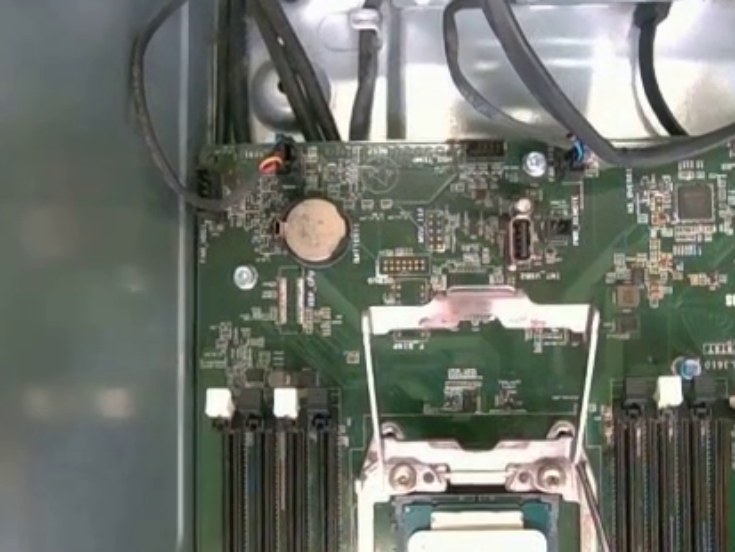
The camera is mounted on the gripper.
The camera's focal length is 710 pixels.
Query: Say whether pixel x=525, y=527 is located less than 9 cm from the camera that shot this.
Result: no
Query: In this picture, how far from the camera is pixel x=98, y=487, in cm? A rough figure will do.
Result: 18 cm
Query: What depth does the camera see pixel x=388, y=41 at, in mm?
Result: 255 mm
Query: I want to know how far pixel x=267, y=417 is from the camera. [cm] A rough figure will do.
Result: 22 cm
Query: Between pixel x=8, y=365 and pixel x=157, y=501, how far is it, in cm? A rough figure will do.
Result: 8 cm
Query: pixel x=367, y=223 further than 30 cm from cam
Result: no
